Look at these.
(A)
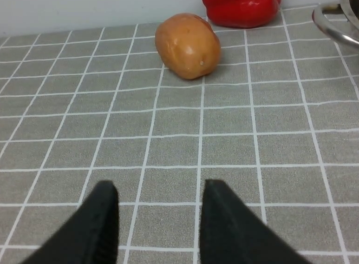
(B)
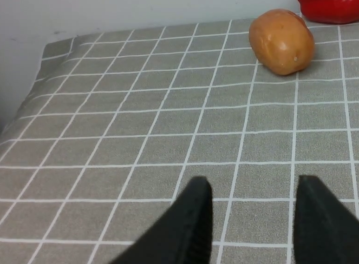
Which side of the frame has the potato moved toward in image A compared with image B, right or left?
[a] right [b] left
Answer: b
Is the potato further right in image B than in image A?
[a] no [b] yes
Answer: b
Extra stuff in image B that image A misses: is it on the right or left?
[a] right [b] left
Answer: b
